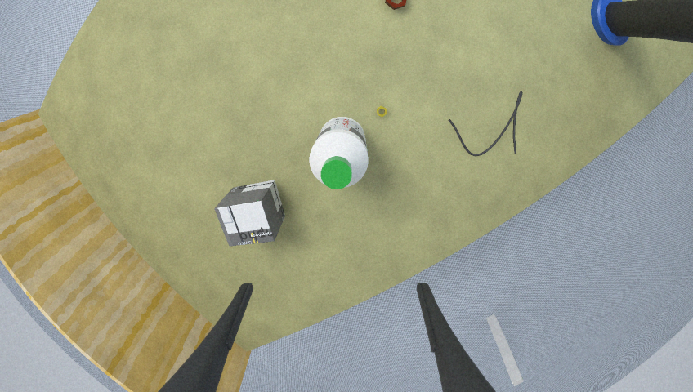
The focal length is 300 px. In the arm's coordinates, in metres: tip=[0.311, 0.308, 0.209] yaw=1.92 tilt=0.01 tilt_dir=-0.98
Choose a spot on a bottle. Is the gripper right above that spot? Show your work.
Bottle: pixel (339, 153)
Where the gripper would land: (344, 170)
Error right in the image ≈ -0.005 m
Error up in the image ≈ 0.012 m
Image right, in the arm's axes = (cos(yaw), sin(yaw)) = (cos(1.92), sin(1.92)) = (-0.342, 0.940)
Image up, in the arm's axes = (-sin(yaw), cos(yaw)) = (-0.940, -0.342)
Move = error right × image right + error up × image up = -0.005 × (-0.342, 0.940) + 0.012 × (-0.940, -0.342) = (-0.010, -0.009) m
New position = tip + move = (0.311, 0.308) + (-0.010, -0.009) = (0.301, 0.299) m
Length of the move = √((-0.010)² + (-0.009)²) = 0.013 m
Lined up (within 0.02 m)? 0.013 < 0.02, so yes
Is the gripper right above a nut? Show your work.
Nut: pixel (382, 114)
Where the gripper would land: (344, 170)
Error right in the image ≈ 0.047 m
Error up in the image ≈ 0.031 m
Image right, in the arm's axes = (cos(yaw), sin(yaw)) = (cos(1.92), sin(1.92)) = (-0.342, 0.940)
Image up, in the arm's axes = (-sin(yaw), cos(yaw)) = (-0.940, -0.342)
Move = error right × image right + error up × image up = 0.047 × (-0.342, 0.940) + 0.031 × (-0.940, -0.342) = (-0.045, 0.034) m
New position = tip + move = (0.311, 0.308) + (-0.045, 0.034) = (0.266, 0.342) m
Length of the move = √((-0.045)² + 0.034²) = 0.056 m
Lined up (within 0.02 m)? 0.056 ≥ 0.02, so no
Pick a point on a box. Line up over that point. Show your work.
Box: pixel (251, 213)
Where the gripper would land: (344, 170)
Error right in the image ≈ -0.128 m
Error up in the image ≈ -0.081 m
Image right, in the arm's axes = (cos(yaw), sin(yaw)) = (cos(1.92), sin(1.92)) = (-0.342, 0.940)
Image up, in the arm's axes = (-sin(yaw), cos(yaw)) = (-0.940, -0.342)
Move = error right × image right + error up × image up = -0.128 × (-0.342, 0.940) + (-0.081) × (-0.940, -0.342) = (0.120, -0.093) m
New position = tip + move = (0.311, 0.308) + (0.120, -0.093) = (0.431, 0.215) m
Length of the move = √(0.120² + (-0.093)²) = 0.152 m
Lined up already (within 0.02 m)? 0.152 ≥ 0.02, so no
